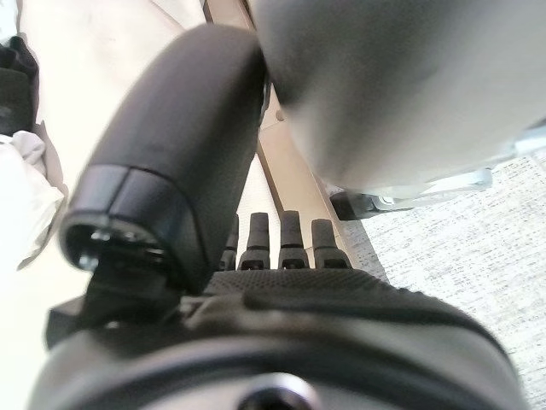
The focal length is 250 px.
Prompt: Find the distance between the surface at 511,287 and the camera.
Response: 50.1 cm

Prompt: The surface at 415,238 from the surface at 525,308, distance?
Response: 23.4 cm

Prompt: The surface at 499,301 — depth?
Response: 50.8 cm

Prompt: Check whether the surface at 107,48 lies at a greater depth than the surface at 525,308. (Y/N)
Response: N

